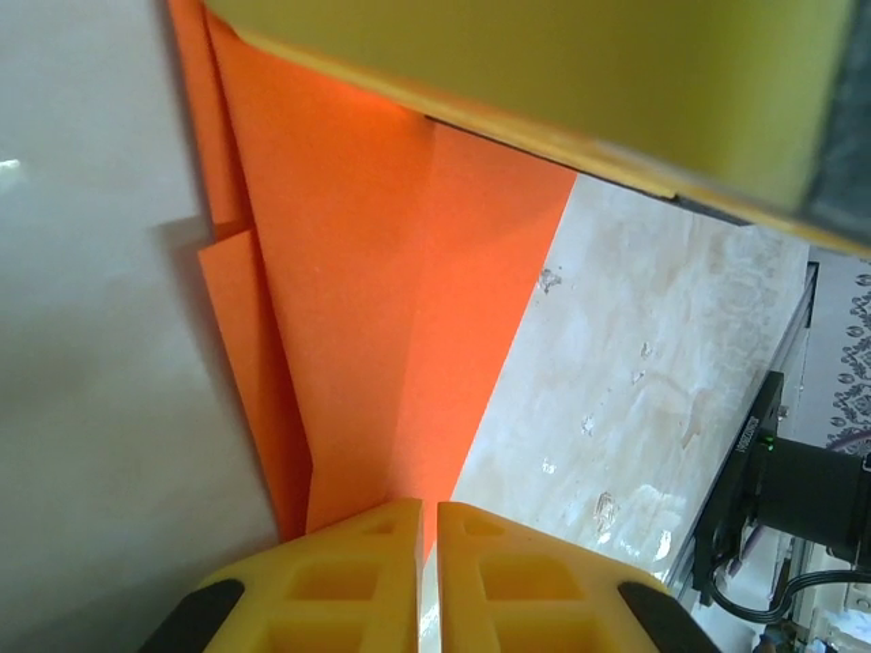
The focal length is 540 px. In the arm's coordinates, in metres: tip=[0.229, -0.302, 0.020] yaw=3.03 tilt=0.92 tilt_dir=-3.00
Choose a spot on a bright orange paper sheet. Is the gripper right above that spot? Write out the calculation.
Bright orange paper sheet: at (406, 227)
Spot straight below the gripper: (401, 512)
Offset right in the picture: about -0.001 m
Offset up in the picture: about 0.051 m
Picture right, in the arm's axes = (cos(yaw), sin(yaw)) = (cos(3.03), sin(3.03)) = (-0.994, 0.111)
Picture up, in the arm's axes = (-sin(yaw), cos(yaw)) = (-0.111, -0.994)
Move = offset right * picture right + offset up * picture up = -0.001 * (-0.994, 0.111) + 0.051 * (-0.111, -0.994) = (-0.005, -0.051) m
New position = tip + move = (0.229, -0.302) + (-0.005, -0.051) = (0.224, -0.353) m
Length of the move = sqrt((-0.005)^2 + (-0.051)^2) = 0.051 m
Lined up (within 0.02 m)? 0.051 >= 0.02, so no
